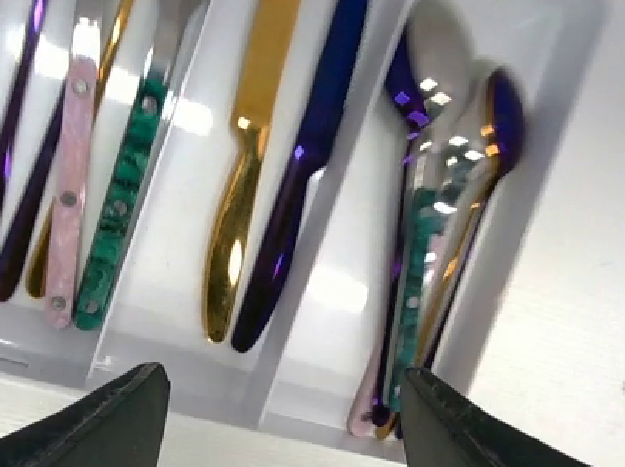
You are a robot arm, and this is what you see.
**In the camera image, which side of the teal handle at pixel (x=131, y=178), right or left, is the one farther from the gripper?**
Left.

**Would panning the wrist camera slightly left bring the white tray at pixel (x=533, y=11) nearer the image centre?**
No.

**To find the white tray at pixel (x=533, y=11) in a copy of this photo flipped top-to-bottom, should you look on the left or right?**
Right.

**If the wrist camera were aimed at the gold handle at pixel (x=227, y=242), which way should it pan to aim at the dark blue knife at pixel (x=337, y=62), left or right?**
Right.

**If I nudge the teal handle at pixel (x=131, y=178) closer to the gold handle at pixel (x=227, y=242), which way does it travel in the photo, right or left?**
Right.

